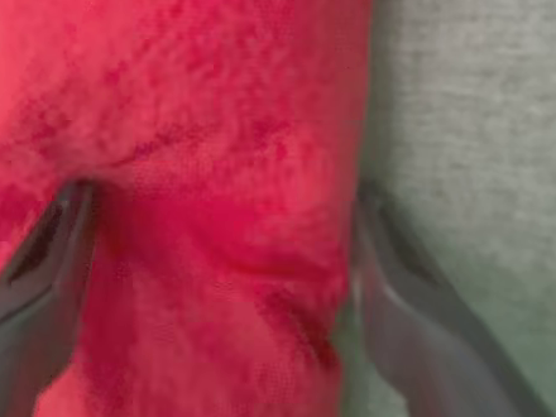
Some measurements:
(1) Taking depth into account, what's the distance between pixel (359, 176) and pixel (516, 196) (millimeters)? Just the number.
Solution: 23
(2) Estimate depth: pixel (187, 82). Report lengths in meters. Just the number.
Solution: 0.088
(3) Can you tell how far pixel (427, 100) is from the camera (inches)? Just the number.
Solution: 3.5
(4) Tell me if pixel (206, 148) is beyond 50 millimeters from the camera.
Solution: yes
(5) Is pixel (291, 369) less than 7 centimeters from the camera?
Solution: no
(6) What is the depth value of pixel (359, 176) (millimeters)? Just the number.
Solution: 98
